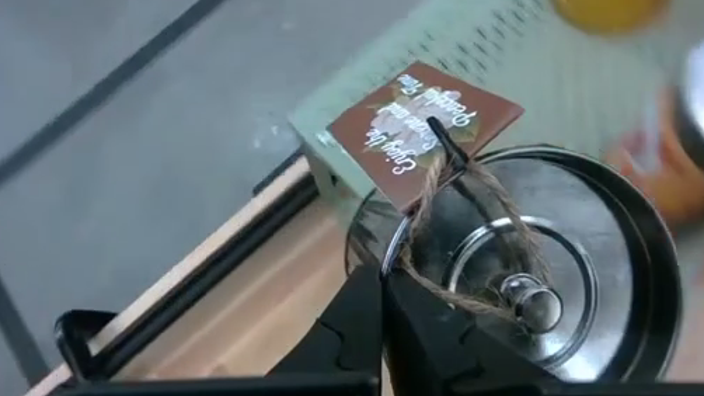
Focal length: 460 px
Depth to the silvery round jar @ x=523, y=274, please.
13 centimeters
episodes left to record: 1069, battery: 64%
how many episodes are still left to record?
there are 1069 episodes left to record.
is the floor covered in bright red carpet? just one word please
no
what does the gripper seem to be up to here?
it looks like it's reaching for or handling the round container with the metal lid.
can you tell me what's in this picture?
a tilted view of a round container with a shiny metal lid and a brown tag tied on with twine, with dark gripper fingers in front of it, a pale green surface, an open wooden drawer or box with a black handle, and a grey tiled floor.
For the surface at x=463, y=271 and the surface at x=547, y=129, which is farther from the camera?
the surface at x=547, y=129
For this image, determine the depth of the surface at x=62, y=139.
147 centimeters
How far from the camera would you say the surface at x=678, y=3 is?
29 centimeters
